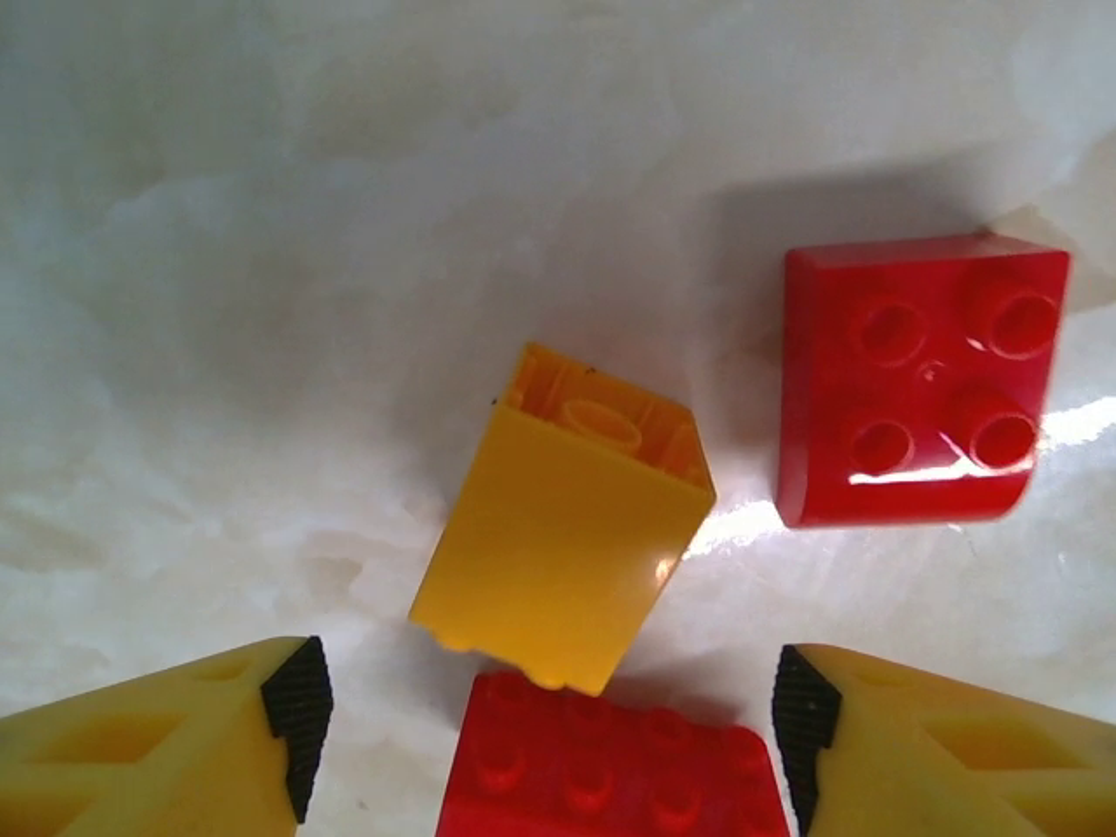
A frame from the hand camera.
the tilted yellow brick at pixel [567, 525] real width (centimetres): 3.1
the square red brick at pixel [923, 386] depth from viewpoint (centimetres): 9.2
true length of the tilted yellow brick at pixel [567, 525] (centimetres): 4.8
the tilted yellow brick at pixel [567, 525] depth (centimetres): 9.4
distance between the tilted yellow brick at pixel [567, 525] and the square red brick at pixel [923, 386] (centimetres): 5.2
